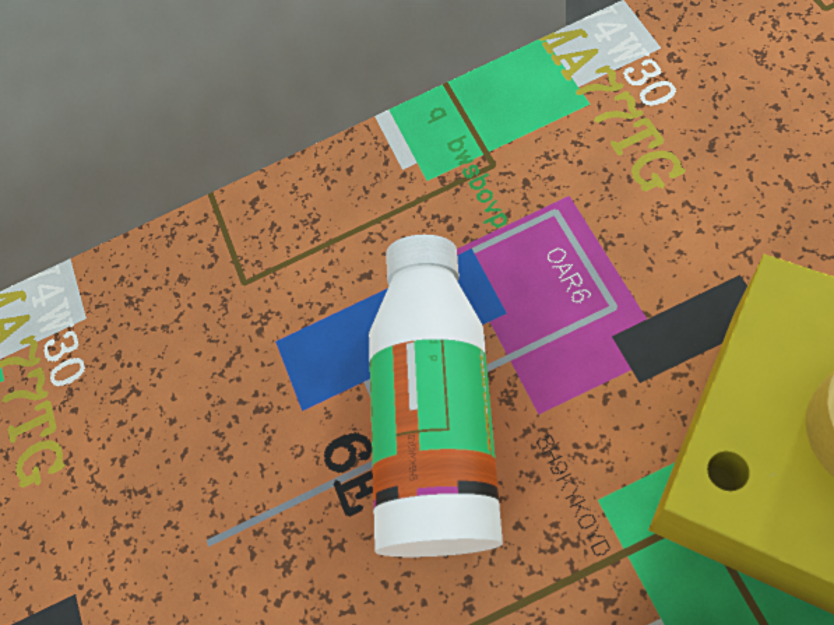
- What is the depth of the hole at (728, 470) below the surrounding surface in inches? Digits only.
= 0.9
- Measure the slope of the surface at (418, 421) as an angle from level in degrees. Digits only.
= 4
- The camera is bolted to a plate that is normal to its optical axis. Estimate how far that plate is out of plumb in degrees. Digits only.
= 64
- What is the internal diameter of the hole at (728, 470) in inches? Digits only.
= 0.5
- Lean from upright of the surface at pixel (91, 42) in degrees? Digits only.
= 0
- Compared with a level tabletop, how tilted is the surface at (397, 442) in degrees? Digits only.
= 25
